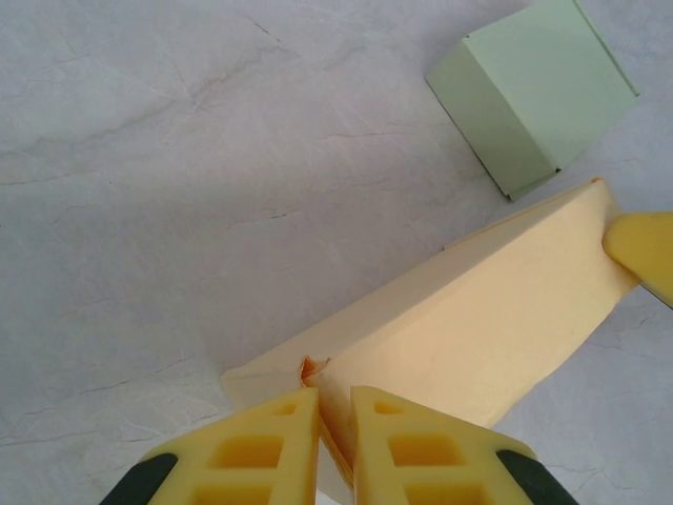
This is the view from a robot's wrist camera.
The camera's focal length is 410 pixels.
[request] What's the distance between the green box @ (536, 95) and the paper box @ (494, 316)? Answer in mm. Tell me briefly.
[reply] Approximately 208 millimetres.
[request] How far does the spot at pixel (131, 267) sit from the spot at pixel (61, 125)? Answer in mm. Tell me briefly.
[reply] They're about 70 millimetres apart.
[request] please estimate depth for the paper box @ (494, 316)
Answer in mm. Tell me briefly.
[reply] I'd say 121 millimetres.
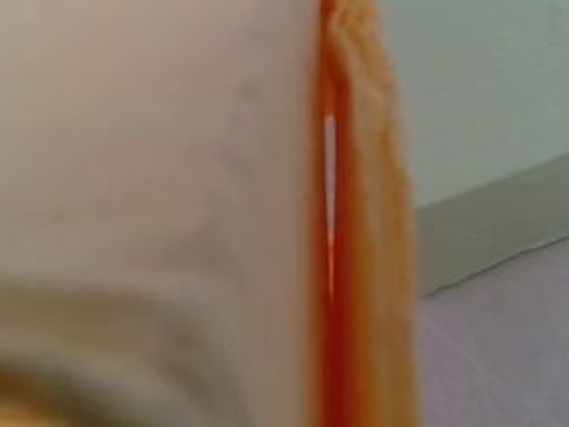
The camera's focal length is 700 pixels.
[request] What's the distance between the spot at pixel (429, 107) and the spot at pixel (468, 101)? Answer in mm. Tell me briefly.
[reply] Approximately 9 millimetres.
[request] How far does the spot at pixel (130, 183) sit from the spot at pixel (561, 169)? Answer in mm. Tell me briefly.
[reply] They're about 93 millimetres apart.
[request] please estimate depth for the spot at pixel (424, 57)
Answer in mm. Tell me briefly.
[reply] I'd say 163 millimetres.
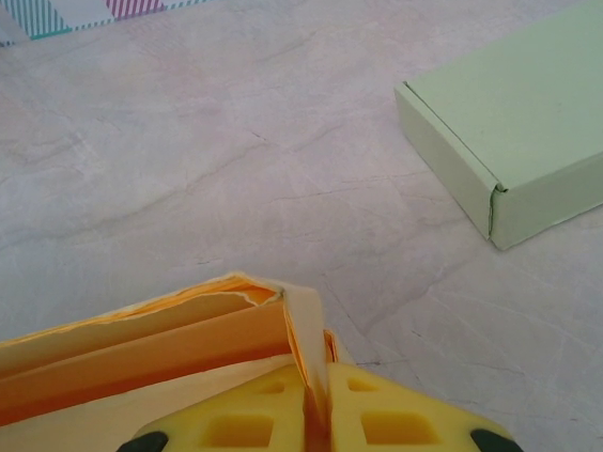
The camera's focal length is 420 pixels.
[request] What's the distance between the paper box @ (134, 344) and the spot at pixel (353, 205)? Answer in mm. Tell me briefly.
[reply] Approximately 171 millimetres.
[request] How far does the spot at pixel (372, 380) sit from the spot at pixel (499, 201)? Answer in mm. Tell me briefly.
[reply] They're about 134 millimetres apart.
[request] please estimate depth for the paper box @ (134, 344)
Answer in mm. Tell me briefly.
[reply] I'd say 108 millimetres.
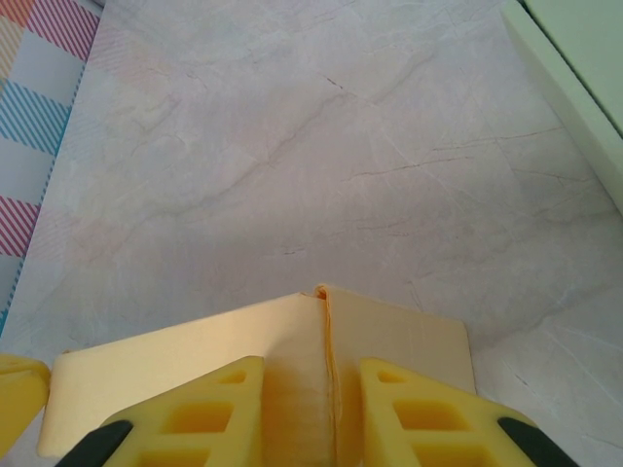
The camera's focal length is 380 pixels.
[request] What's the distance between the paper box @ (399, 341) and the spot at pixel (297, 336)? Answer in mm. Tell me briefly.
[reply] Approximately 39 millimetres.
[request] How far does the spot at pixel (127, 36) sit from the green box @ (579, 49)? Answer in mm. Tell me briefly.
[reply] They're about 551 millimetres apart.
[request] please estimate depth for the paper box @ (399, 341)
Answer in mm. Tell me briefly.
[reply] I'd say 113 millimetres.
